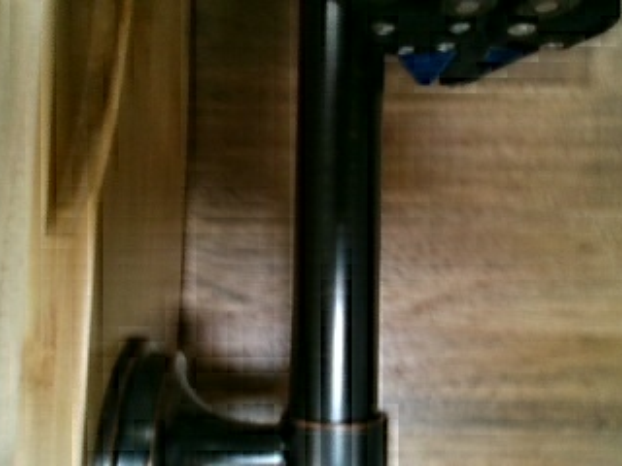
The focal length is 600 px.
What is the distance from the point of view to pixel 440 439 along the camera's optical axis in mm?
205

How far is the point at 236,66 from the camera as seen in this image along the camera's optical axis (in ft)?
0.70

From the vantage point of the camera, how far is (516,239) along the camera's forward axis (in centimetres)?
21.2

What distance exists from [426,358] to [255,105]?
0.352ft

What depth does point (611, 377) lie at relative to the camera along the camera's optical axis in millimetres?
208

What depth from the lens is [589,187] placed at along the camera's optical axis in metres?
0.21

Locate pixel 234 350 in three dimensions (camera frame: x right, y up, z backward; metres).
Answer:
(-0.026, -0.040, -0.205)

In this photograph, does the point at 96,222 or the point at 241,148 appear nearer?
the point at 96,222

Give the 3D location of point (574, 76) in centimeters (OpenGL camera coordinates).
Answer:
(9.6, 5.7, -21.7)

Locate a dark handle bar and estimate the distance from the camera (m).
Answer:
(333, 243), 0.139 m

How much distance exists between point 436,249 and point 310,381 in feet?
0.29

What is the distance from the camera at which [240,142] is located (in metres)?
0.21

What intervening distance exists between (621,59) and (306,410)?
175 millimetres

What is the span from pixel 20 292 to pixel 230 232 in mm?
68

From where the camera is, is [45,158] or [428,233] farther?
[428,233]

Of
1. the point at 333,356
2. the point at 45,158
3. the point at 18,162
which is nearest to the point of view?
the point at 45,158

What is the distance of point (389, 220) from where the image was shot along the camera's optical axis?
0.695 ft

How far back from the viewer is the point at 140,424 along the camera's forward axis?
0.12 m
